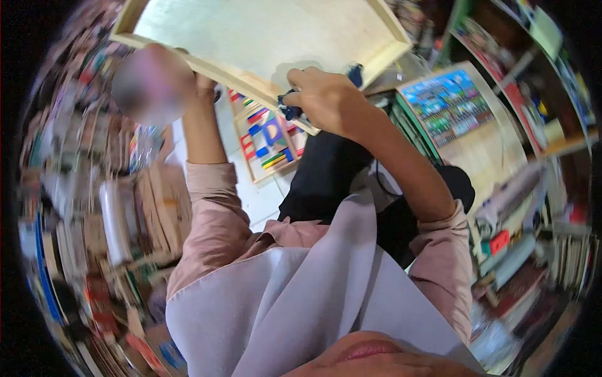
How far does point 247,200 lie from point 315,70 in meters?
0.815

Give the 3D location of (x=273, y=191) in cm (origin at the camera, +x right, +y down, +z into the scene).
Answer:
(-17.2, 0.2, 91.2)

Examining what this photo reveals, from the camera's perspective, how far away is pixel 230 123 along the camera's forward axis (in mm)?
972

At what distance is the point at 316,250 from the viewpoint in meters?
0.231

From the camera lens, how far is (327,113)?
210 mm

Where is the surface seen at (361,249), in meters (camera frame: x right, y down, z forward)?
(0.067, 0.075, 0.235)

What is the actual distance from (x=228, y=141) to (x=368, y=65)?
36.79 inches

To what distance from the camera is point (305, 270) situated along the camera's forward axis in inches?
7.76

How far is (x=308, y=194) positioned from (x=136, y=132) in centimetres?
161.5

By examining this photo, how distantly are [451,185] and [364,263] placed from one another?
1.194 feet

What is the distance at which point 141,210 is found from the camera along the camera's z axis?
0.932 metres

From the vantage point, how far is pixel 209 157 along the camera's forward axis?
272 mm

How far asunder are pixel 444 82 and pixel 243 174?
3.199ft

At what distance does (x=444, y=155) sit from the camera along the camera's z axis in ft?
1.450

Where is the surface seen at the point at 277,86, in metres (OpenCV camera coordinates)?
(-0.050, -0.163, 0.267)

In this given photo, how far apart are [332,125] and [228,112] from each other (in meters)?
0.971

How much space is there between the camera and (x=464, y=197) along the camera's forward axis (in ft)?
1.175

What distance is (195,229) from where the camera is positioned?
235 mm
